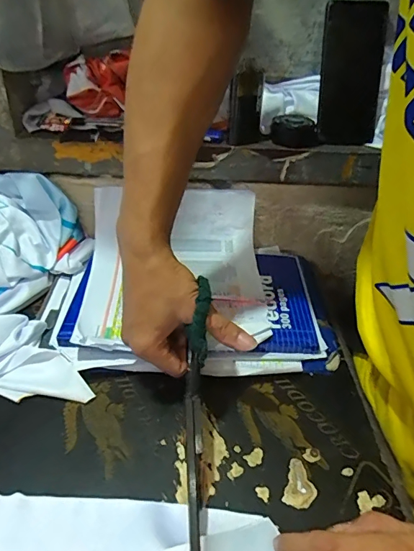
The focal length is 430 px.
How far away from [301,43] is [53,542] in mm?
613

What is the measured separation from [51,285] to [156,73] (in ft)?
1.07

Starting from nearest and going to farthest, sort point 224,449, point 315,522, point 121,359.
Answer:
point 315,522 → point 224,449 → point 121,359

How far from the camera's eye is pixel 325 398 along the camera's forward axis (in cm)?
45.5

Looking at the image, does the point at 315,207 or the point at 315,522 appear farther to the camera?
the point at 315,207

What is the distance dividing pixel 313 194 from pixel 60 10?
388mm

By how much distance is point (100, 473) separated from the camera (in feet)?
1.19

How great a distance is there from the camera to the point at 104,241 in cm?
59.9

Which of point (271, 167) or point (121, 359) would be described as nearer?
point (121, 359)

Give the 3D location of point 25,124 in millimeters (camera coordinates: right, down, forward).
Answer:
(-238, -199, 573)

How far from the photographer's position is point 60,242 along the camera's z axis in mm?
592

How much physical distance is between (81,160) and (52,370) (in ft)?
0.92

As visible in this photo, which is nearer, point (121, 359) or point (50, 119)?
point (121, 359)

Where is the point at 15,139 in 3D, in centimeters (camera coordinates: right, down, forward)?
(-24.3, -17.2, 55.2)

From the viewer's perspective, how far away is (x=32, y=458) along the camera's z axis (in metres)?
0.37

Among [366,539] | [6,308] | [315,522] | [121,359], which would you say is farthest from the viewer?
[6,308]

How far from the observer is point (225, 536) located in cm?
31.7

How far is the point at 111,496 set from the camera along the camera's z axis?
1.126 ft

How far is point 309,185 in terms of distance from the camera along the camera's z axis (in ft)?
1.94

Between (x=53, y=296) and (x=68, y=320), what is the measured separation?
3.31 inches

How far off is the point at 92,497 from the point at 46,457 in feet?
0.20

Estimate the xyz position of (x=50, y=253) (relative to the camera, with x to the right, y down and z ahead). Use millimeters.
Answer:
(-212, -29, 584)

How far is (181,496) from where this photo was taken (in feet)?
1.13
